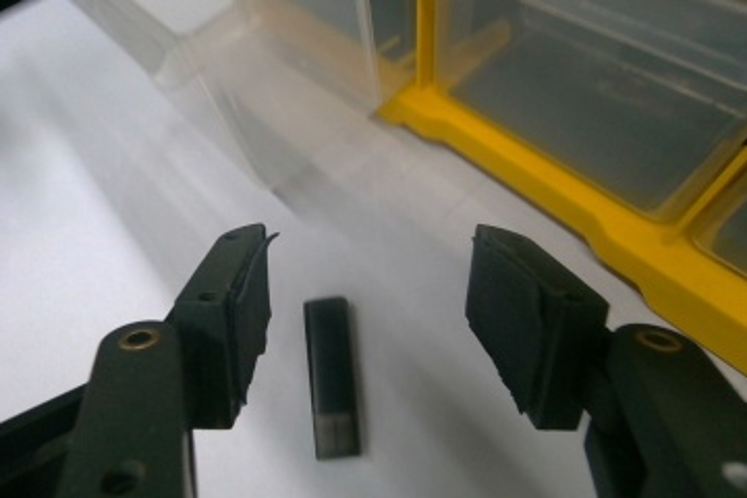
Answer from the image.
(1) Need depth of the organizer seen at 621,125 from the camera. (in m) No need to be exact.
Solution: 0.15 metres
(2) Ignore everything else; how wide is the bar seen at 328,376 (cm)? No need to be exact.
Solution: 2 centimetres
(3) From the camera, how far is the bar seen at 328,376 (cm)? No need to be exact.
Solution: 17 centimetres
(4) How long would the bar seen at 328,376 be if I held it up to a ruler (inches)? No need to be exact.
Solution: 2 inches
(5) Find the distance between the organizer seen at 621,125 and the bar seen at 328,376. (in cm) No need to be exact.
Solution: 13 centimetres
